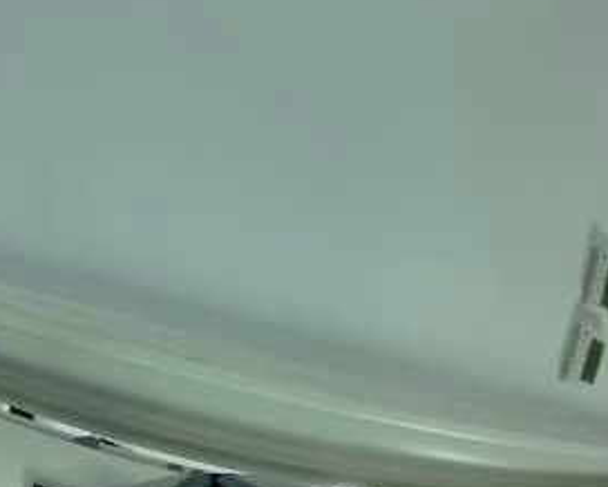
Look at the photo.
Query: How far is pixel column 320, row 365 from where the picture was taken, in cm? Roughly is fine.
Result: Around 33 cm
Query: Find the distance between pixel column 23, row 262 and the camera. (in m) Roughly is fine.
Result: Around 0.25 m
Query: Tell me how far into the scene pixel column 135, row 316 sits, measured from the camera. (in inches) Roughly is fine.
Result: Around 11 in
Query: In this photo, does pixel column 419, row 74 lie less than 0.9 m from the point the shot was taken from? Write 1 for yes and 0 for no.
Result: 1
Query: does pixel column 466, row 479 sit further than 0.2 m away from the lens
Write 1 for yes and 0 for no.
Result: 1
